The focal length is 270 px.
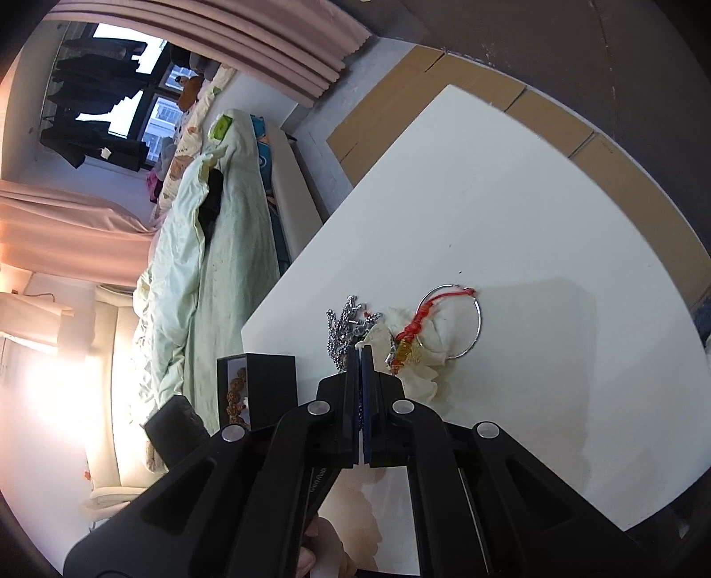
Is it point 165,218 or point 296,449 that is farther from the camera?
point 165,218

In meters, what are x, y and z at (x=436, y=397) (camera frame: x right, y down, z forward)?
(0.056, 0.079, 0.174)

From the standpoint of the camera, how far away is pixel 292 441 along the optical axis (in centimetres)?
6.3

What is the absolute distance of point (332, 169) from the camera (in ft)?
3.742

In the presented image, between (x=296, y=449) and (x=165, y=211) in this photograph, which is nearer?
(x=296, y=449)

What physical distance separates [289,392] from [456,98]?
13.53 inches

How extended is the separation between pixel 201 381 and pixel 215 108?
1514 millimetres

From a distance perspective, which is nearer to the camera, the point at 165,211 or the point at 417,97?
the point at 417,97

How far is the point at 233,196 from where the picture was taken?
69.5 cm

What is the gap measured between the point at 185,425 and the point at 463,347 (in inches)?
6.89

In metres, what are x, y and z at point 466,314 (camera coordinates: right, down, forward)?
(0.073, 0.019, 0.171)

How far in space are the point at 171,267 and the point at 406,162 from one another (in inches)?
32.62

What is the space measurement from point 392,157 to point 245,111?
158.2cm

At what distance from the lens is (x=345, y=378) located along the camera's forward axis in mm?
100

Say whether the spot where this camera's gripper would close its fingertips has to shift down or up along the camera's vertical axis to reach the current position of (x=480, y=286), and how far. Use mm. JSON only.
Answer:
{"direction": "up", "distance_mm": 35}

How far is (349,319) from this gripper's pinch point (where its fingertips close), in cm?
11.8

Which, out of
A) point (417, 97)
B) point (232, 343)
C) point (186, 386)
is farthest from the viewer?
point (417, 97)

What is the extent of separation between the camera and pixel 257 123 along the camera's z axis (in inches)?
46.63

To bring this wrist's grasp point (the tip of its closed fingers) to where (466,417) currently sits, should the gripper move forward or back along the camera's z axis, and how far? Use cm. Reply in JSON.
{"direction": "forward", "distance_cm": 2.5}

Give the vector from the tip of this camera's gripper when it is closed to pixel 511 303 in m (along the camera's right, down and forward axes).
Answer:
(0.094, -0.025, 0.020)

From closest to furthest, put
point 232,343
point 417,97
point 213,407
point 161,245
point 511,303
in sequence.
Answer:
point 511,303, point 232,343, point 213,407, point 417,97, point 161,245

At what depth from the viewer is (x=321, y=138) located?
1.276 m

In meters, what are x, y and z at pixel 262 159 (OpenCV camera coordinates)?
(-0.366, -0.489, 0.942)

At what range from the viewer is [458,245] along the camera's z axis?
183 millimetres

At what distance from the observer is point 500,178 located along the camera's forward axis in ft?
0.534

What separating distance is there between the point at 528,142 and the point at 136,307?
1964mm

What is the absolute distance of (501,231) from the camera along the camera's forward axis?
160mm
